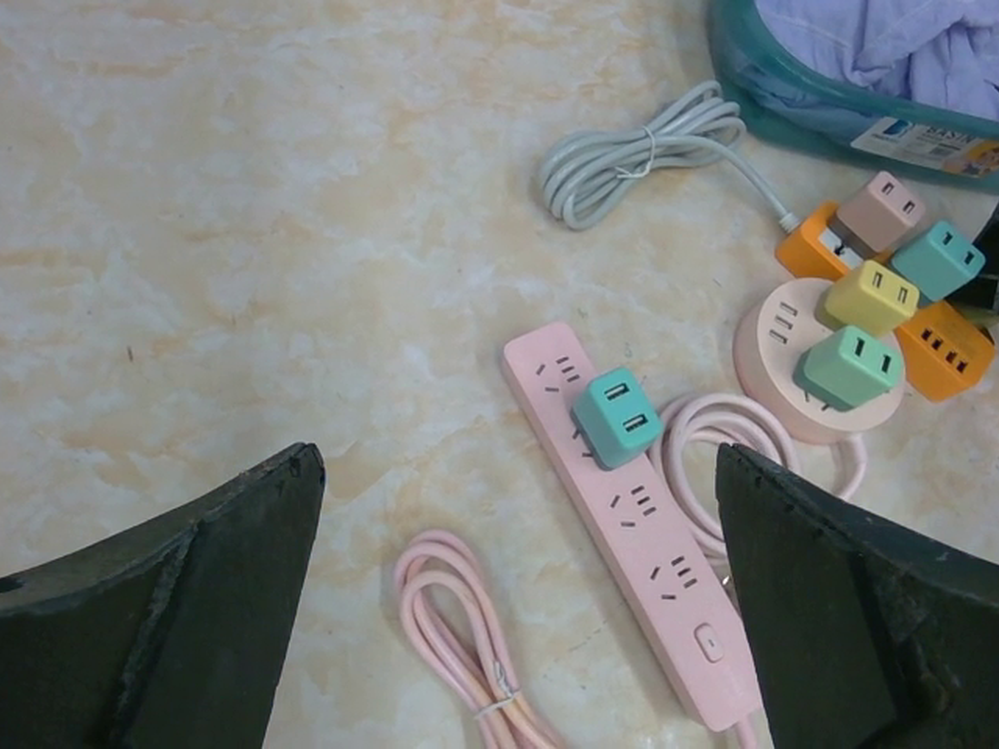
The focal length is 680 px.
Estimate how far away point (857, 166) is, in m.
0.54
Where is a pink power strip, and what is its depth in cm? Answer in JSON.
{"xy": [625, 503], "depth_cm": 36.1}
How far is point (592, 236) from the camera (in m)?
0.46
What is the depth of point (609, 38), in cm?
53.7
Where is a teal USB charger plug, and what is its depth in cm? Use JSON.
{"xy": [849, 367], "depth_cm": 37.9}
